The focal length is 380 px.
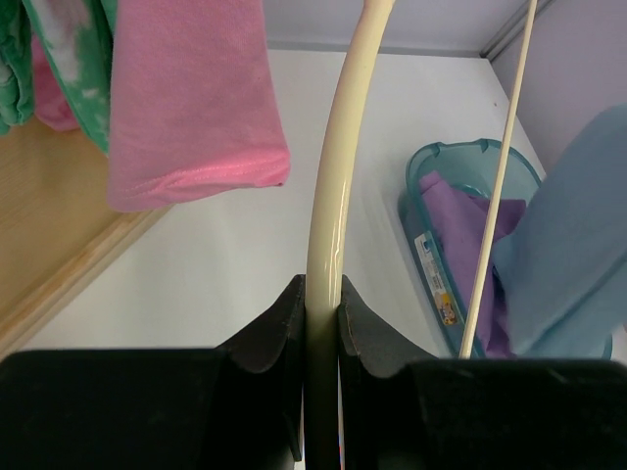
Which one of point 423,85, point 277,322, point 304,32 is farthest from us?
point 423,85

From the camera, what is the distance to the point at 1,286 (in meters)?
0.38

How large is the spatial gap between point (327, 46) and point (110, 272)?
1.697 ft

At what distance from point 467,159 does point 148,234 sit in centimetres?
47.2

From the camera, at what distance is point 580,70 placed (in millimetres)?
701

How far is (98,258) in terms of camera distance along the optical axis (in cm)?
38.5

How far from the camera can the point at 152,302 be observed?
1.403 ft

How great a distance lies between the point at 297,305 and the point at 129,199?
14.8 centimetres

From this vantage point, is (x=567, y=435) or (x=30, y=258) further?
(x=30, y=258)

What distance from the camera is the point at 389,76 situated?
69.6 centimetres

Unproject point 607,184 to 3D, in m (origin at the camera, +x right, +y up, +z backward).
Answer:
(0.286, 0.050, -0.374)

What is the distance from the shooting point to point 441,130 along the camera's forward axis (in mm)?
690

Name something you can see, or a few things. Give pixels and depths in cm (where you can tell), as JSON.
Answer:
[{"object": "cream hanger", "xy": [328, 196]}, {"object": "purple cloth", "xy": [460, 210], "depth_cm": 50.4}]

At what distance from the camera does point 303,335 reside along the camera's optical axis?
0.11m

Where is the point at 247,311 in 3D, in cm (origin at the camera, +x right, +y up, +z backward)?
(-8.5, -9.1, -45.9)

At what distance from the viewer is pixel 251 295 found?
1.536 ft

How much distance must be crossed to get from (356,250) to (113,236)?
0.30 metres
